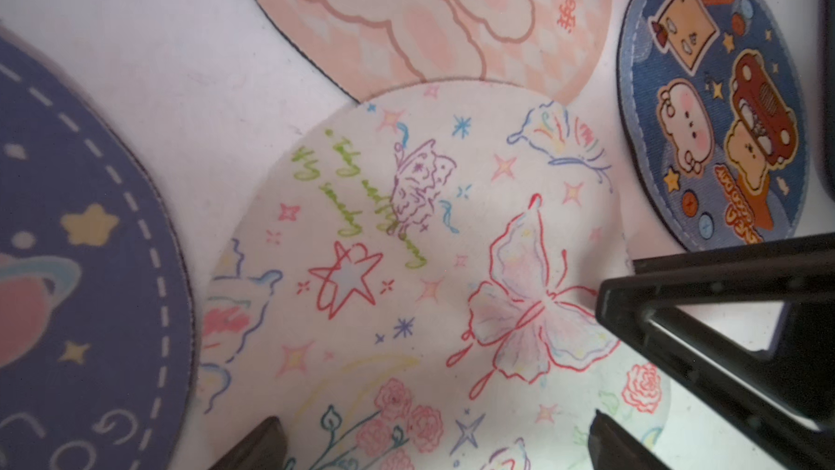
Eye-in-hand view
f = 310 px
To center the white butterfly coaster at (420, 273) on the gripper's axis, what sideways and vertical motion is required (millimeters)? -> You'd move 4 mm left and 31 mm up.
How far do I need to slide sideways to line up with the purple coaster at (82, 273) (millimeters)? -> 95 mm left, roughly.
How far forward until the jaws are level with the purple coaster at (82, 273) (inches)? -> 0.4 in forward.
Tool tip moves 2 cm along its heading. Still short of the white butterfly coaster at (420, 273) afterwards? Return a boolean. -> True
